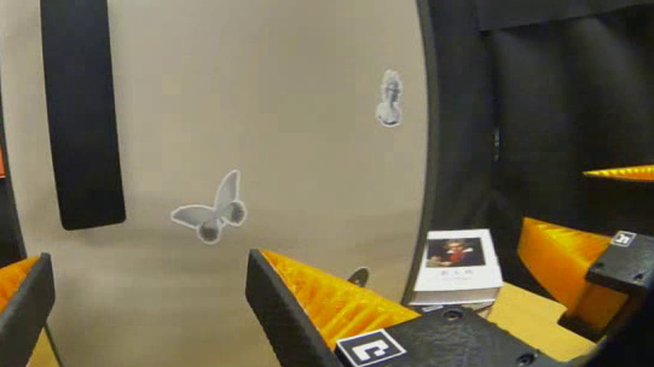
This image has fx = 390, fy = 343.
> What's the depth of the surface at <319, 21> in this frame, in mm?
249 millimetres
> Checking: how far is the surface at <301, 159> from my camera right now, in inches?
10.4 inches
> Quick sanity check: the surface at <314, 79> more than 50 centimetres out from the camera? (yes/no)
no
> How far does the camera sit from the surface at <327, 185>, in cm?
28.5 centimetres
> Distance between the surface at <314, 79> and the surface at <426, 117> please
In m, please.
0.134 metres
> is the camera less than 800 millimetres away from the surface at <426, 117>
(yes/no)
yes
